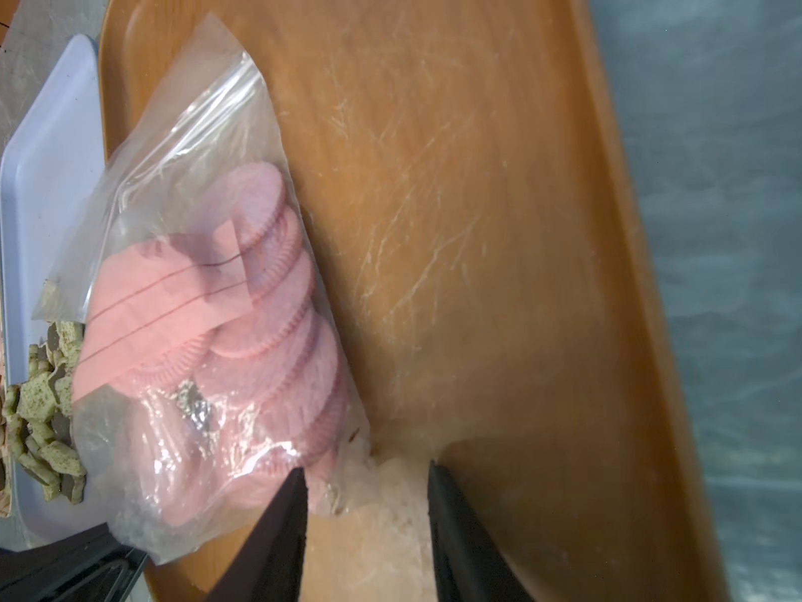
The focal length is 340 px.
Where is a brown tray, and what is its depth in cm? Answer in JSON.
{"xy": [450, 139], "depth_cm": 9.5}
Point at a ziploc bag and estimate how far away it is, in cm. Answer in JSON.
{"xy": [213, 390], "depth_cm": 10.2}
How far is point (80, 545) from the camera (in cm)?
13.3
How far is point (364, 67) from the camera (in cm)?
11.0
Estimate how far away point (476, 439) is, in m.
0.09
